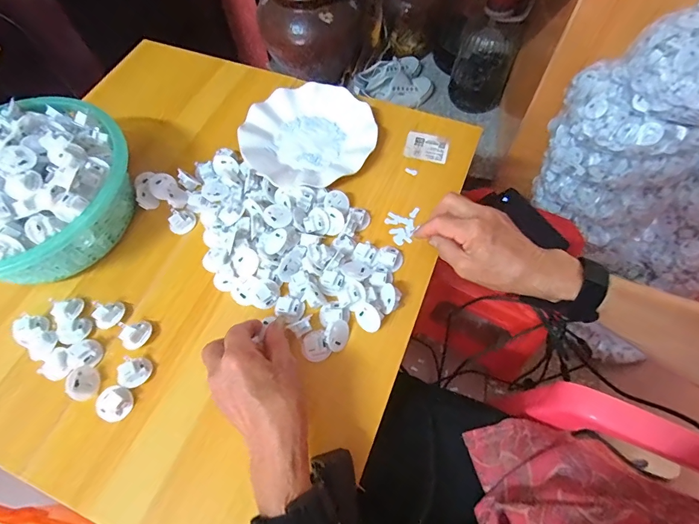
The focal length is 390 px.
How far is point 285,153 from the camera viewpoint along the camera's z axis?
1.756 ft

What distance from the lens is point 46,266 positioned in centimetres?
41.5

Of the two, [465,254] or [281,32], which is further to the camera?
[281,32]

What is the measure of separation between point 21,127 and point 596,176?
0.84m

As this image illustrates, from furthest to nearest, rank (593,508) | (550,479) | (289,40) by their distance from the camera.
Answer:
(289,40)
(550,479)
(593,508)

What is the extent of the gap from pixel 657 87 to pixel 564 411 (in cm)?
48.6

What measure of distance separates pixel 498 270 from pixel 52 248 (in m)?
0.45

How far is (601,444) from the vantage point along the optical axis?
1.431 feet

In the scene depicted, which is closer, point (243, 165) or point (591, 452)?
point (591, 452)

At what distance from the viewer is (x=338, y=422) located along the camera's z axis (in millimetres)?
377

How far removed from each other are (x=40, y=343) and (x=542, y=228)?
2.552 feet

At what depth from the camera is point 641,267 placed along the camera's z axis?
0.92m

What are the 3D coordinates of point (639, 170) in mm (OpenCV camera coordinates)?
(499, -157, 666)

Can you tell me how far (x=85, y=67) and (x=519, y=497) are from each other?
1.32 m

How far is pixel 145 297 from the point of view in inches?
17.63

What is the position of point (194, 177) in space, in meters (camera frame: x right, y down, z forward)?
(-0.207, -0.112, 0.518)

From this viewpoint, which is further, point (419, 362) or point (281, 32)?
point (281, 32)

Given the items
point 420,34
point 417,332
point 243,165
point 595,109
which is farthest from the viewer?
point 420,34

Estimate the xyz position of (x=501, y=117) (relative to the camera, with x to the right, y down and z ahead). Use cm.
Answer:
(46.0, -43.8, 117.5)

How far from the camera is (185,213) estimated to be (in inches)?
19.25

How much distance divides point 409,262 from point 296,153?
22.3 centimetres

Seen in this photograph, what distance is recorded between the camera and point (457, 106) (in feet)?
3.95

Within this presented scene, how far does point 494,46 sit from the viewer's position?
1014mm
